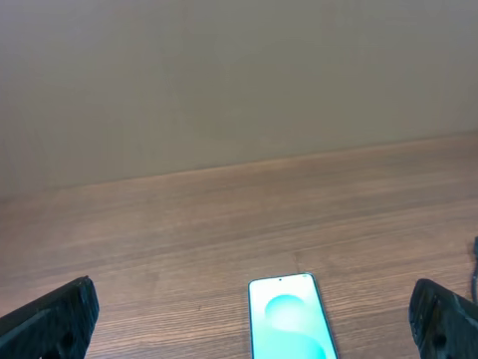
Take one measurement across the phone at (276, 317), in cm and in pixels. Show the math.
Real size ≈ 6.9 cm
Edges: (250, 319), (325, 315)
Size in pixels = √((325 - 250)² + (319 - 315)²) = 75 px
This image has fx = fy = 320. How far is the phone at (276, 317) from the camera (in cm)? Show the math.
Distance = focal length · real size / size in pixels = 320 · 6.9 / 75 = 29.4 cm
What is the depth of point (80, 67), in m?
0.525
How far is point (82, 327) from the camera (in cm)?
8.6
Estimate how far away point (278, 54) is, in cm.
55.3
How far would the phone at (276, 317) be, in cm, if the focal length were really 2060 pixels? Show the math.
Distance = focal length · real size / size in pixels = 2060 · 6.9 / 75 = 189.5 cm
